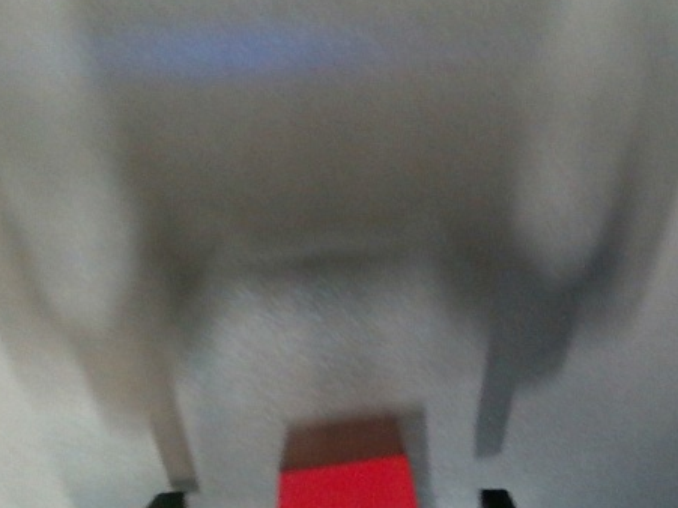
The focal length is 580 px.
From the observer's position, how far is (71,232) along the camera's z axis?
12.2cm

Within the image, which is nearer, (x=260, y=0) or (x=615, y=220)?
(x=260, y=0)

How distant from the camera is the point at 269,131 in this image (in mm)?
114

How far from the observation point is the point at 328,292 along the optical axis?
0.435 ft

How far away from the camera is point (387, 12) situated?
0.344ft

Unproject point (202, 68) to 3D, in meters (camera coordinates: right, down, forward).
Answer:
(-0.024, -0.033, 0.108)

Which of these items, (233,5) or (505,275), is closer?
(233,5)

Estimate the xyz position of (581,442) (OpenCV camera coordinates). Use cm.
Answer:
(7.1, 5.5, 16.3)

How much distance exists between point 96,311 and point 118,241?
1.9 centimetres

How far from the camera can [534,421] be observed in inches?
6.20

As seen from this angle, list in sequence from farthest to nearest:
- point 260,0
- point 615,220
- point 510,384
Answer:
point 510,384 → point 615,220 → point 260,0

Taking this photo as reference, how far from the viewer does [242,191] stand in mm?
120

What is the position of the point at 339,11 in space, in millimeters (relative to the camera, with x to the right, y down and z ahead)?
(0, -42, 104)

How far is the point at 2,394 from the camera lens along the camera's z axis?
14.1 centimetres

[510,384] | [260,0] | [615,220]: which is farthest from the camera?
[510,384]

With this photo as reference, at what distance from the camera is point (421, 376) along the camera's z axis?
0.147 m

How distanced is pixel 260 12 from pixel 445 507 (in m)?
0.146

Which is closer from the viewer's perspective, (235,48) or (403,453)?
(235,48)

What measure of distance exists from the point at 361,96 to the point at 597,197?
56 mm

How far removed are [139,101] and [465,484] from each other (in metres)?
0.135

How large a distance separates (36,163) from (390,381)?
0.301 feet

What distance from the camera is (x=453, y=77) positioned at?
0.364 feet

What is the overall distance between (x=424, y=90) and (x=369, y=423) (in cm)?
8.7
